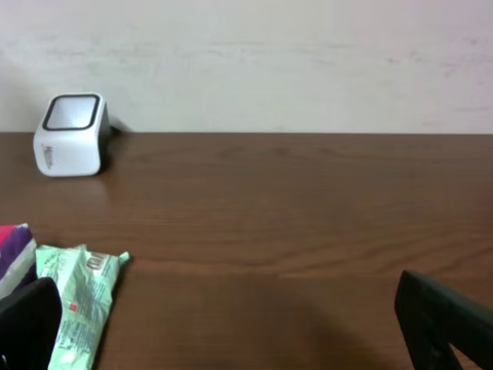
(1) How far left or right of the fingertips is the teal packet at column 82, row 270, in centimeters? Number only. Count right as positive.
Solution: -11.9
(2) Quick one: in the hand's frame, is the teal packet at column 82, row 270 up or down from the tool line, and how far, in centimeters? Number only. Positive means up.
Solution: -11.2
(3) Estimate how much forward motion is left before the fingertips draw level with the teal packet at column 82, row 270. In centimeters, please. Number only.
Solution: 15.2
